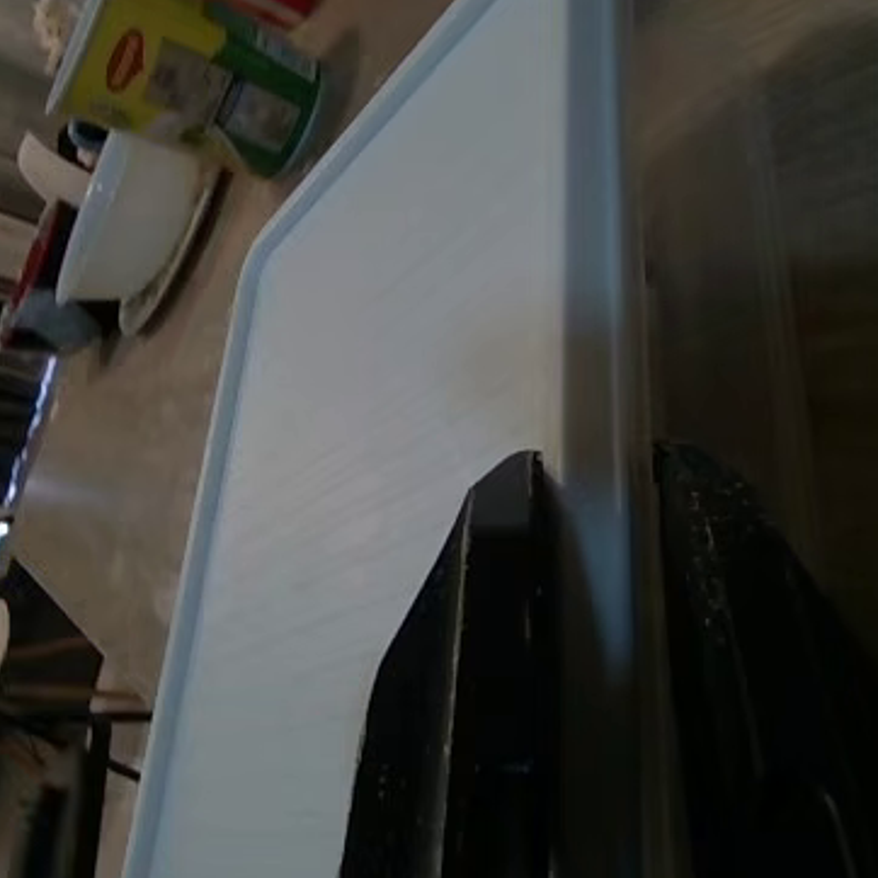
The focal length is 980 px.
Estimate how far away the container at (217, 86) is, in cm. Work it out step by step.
True span ≈ 10.9 cm
Edges: (78, 22), (309, 129)
Span in pixels = √((309 − 78)² + (129 − 22)²) = 255 px
Depth = focal length × true span / span in pixels = 980 × 10.9 / 255 = 41.9 cm
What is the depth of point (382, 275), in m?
0.197
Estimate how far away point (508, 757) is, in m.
0.070
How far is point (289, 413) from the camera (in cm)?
22.6
